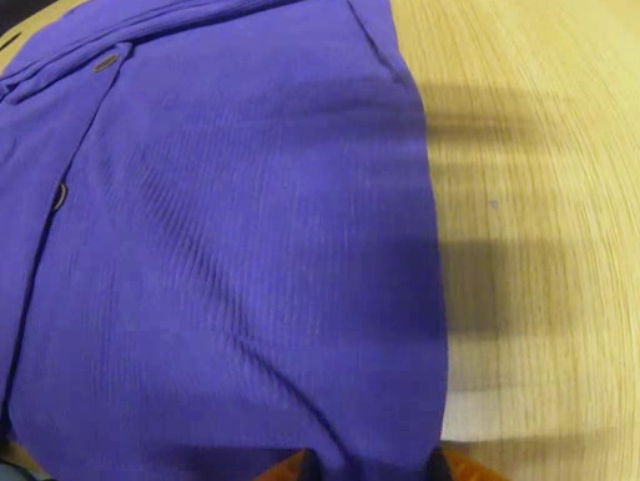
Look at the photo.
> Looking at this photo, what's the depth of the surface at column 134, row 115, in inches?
7.8 inches.
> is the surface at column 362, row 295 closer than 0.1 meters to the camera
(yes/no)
No.
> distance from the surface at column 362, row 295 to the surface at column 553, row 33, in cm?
23.3 centimeters.
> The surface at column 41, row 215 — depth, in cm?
17.6 centimeters.
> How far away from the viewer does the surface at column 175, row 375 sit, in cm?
13.6 centimeters.
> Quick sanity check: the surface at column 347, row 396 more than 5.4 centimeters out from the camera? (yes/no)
Yes.
